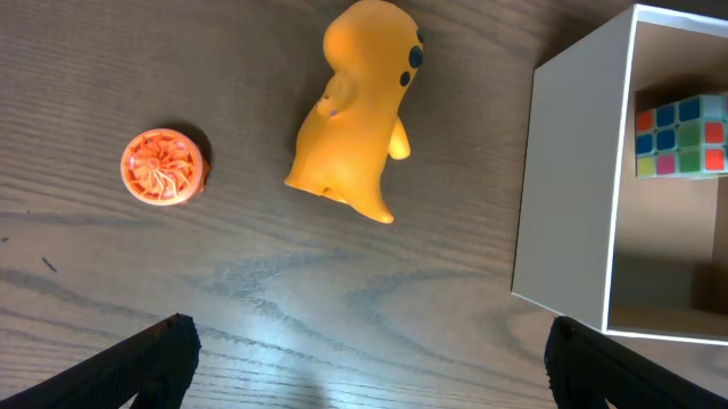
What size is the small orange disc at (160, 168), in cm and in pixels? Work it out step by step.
Real span ≈ 5.2 cm
Endpoints: (127, 187), (198, 148)
Apparent span = √((198 - 127)² + (187 - 148)²) = 81 px
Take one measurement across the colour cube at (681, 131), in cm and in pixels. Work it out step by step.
Real span ≈ 5.6 cm
Endpoints: (681, 101), (681, 176)
Apparent span = 176 - 101 = 75 px
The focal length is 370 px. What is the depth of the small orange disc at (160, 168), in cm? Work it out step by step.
Depth = focal length · real span / apparent span = 370 · 5.2 / 81 = 23.8 cm
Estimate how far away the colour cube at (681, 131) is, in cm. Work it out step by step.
Depth = focal length · real span / apparent span = 370 · 5.6 / 75 = 27.6 cm
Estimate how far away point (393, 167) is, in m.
0.291
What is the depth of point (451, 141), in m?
0.297
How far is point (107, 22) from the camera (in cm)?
26.5
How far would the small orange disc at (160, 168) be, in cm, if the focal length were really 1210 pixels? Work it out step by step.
Depth = focal length · real span / apparent span = 1210 · 5.2 / 81 = 77.7 cm
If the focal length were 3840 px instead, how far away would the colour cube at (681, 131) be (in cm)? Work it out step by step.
Depth = focal length · real span / apparent span = 3840 · 5.6 / 75 = 286.7 cm
